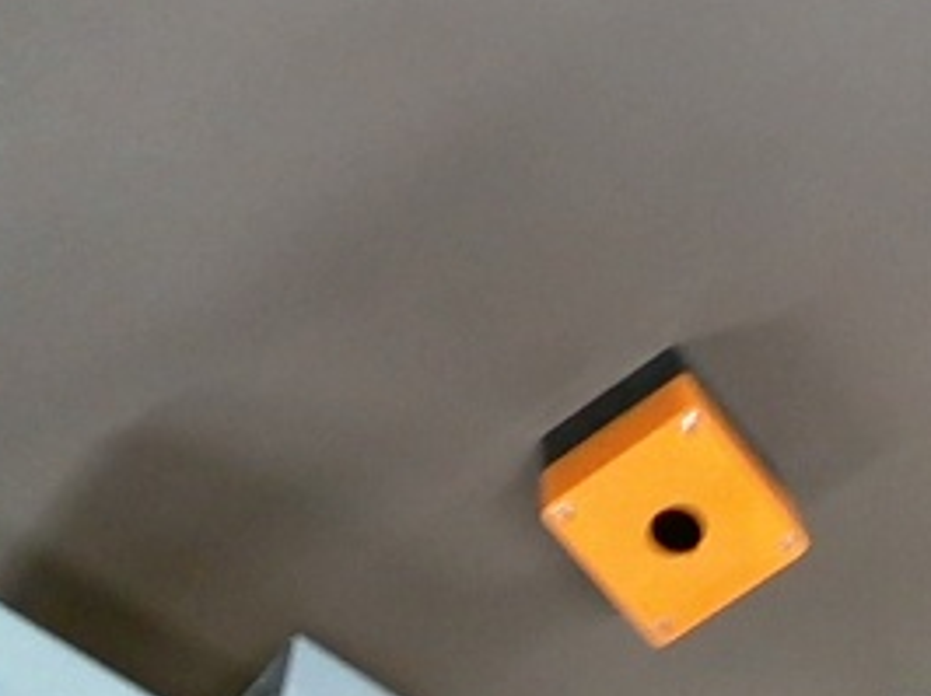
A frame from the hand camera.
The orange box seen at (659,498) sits 51 cm from the camera.
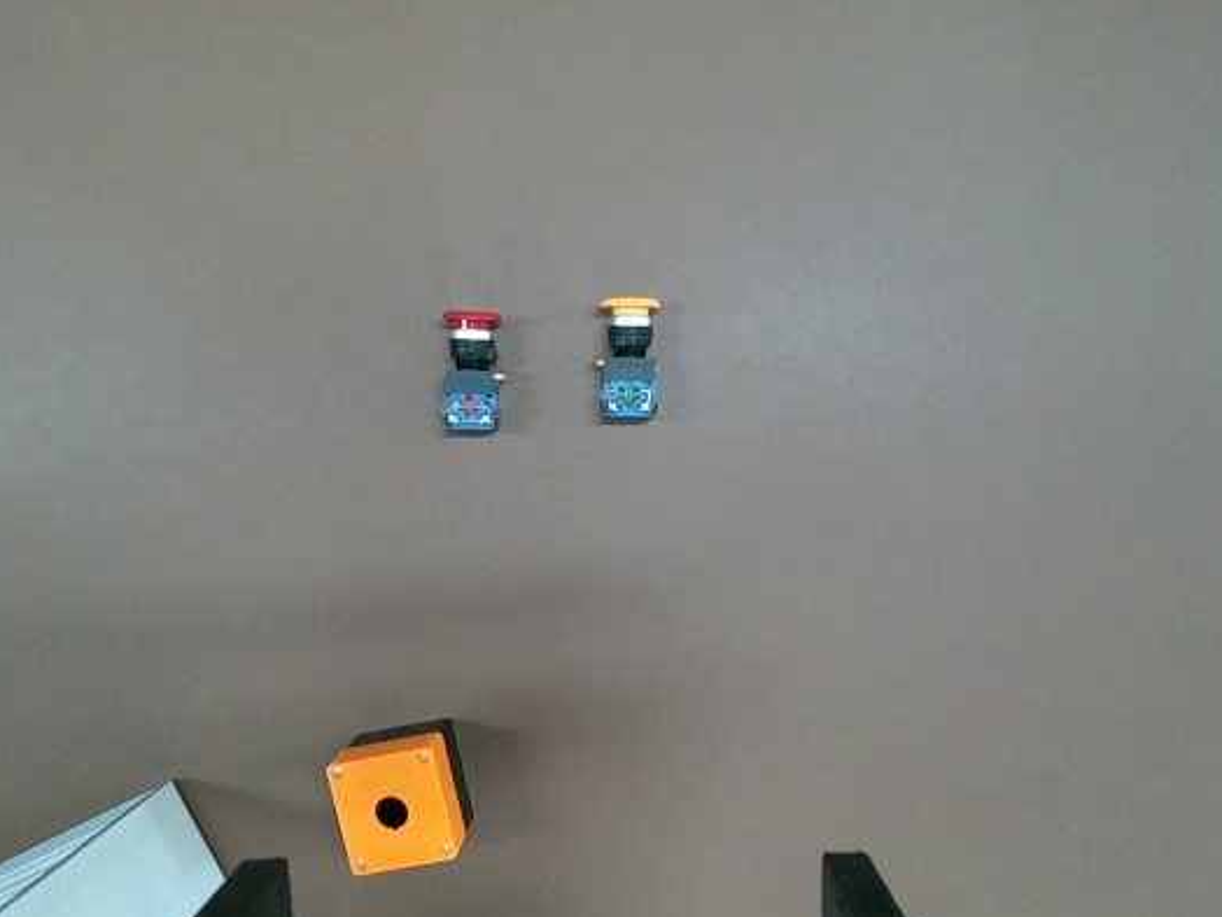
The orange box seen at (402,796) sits 58 cm from the camera.
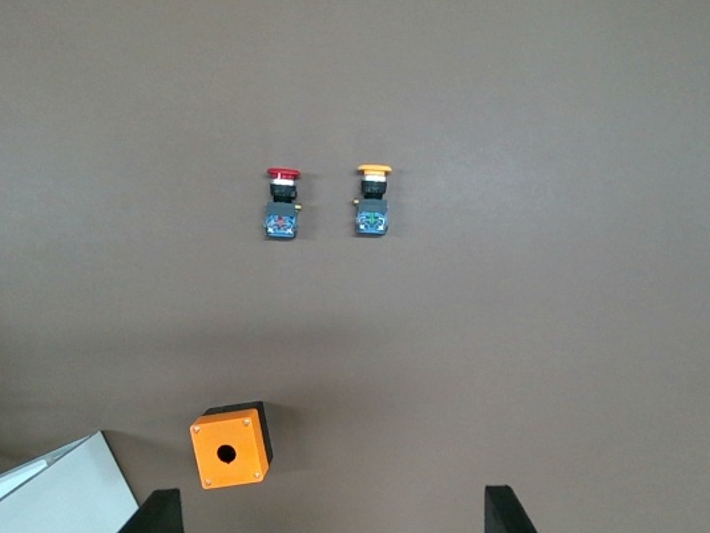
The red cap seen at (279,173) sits 58 cm from the camera.
